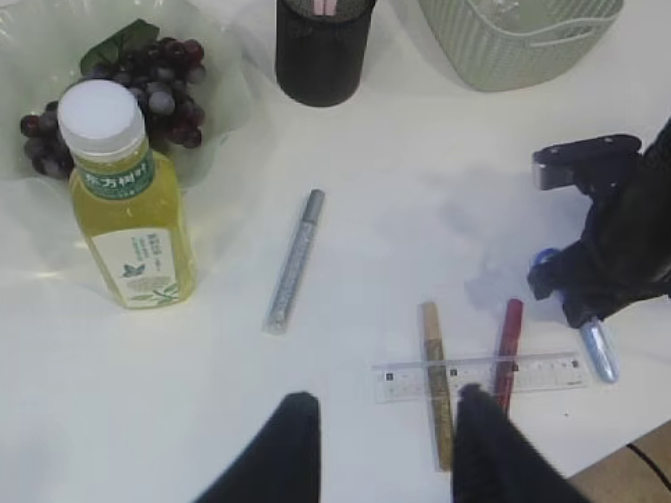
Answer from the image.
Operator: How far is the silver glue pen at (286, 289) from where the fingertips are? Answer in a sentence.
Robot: The straight-line distance between the gripper tips and the silver glue pen at (286, 289) is 41.6 cm.
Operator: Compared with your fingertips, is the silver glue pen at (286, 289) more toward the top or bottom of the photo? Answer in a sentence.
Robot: The silver glue pen at (286, 289) is closer to the top edge than the fingertips.
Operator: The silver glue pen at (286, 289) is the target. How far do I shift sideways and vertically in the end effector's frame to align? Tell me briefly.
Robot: Go 7.4 cm left and 13.9 cm down.
